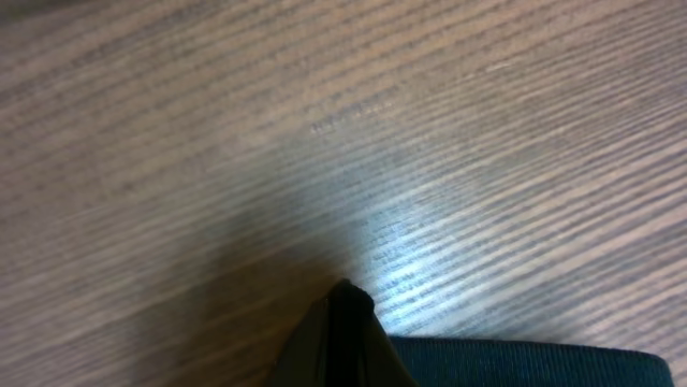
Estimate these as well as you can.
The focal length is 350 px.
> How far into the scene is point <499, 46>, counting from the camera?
0.139 metres
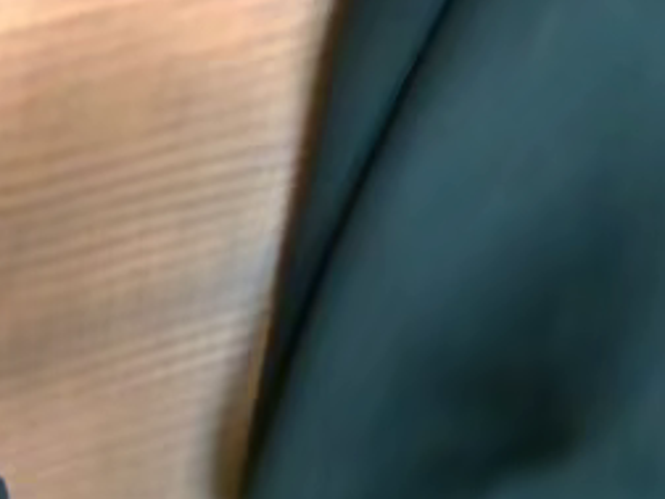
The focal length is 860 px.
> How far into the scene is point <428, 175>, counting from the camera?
0.174 metres
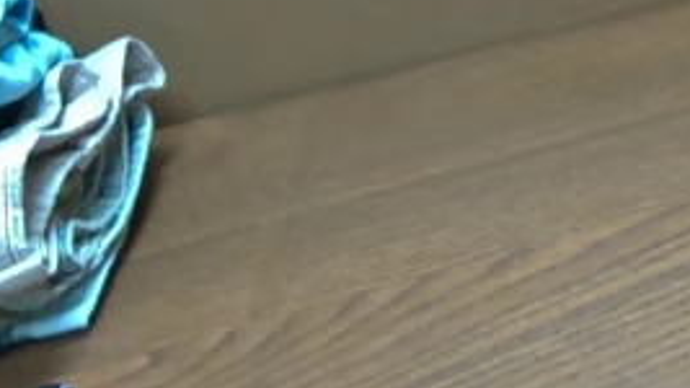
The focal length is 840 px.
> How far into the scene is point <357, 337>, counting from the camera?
0.387 metres
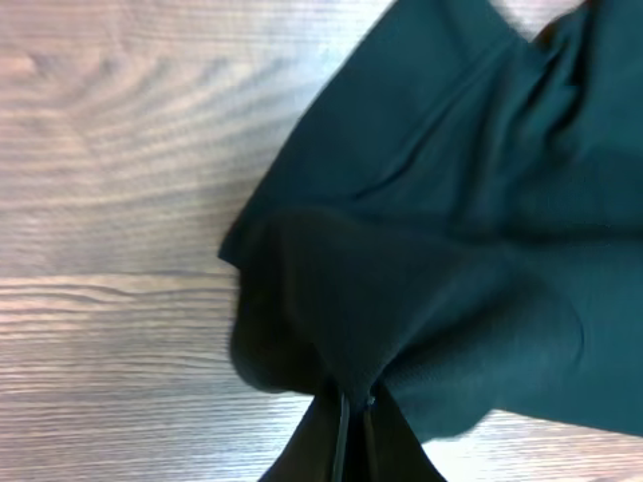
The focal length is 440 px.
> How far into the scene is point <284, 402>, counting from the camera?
0.281 metres
